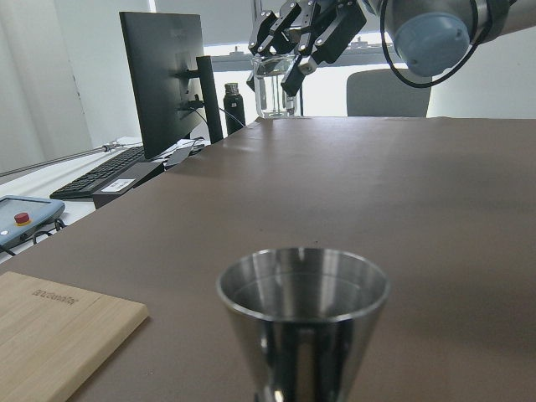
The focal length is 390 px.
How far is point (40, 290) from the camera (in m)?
0.488
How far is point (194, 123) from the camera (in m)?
1.195
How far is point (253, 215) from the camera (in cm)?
67.3
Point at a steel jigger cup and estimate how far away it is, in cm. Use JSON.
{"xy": [322, 327], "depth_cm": 16.2}
